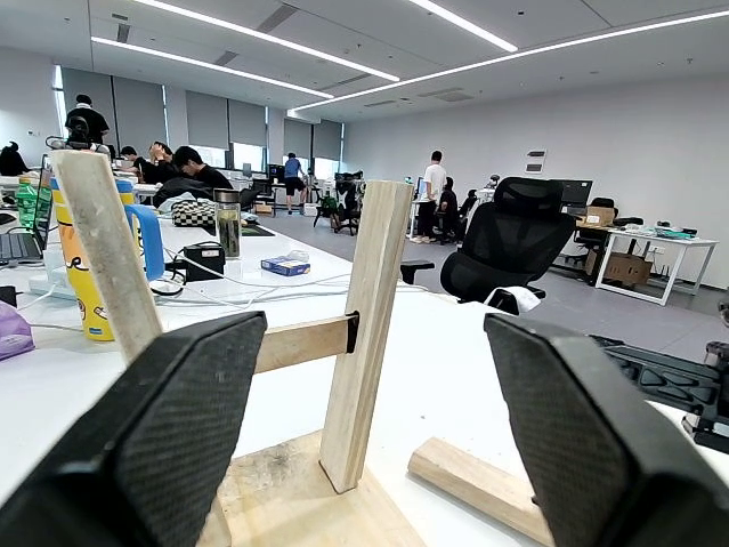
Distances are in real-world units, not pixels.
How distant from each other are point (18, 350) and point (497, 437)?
0.566 m

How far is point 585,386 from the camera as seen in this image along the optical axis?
5.6cm

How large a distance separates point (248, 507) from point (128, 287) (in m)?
0.160

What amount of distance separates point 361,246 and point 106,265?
0.143 m

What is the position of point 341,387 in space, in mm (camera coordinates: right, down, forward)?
(-17, 84, 247)

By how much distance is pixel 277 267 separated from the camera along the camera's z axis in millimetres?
870

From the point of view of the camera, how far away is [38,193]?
36.10 inches

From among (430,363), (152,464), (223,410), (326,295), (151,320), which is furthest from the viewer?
(326,295)

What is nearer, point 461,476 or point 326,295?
point 461,476

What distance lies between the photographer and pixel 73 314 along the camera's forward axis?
21.50 inches

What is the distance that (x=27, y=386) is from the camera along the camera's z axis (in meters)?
0.360

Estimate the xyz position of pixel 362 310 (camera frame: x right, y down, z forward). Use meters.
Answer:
(-0.001, 0.025, 0.236)

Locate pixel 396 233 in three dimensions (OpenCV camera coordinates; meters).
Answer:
(0.020, -0.025, 0.221)

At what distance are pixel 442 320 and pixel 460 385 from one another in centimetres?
22.7

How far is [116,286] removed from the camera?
0.156 m

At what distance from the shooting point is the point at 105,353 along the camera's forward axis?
0.440m

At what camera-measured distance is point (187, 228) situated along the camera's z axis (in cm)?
137.3

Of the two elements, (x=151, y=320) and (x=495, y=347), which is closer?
(x=495, y=347)

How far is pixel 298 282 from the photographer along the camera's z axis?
0.808 m

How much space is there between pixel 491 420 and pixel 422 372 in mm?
108

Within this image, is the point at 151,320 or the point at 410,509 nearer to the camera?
the point at 151,320

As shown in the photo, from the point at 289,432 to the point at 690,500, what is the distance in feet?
1.076

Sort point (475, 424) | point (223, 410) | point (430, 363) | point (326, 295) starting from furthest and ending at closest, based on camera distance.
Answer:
point (326, 295)
point (430, 363)
point (475, 424)
point (223, 410)
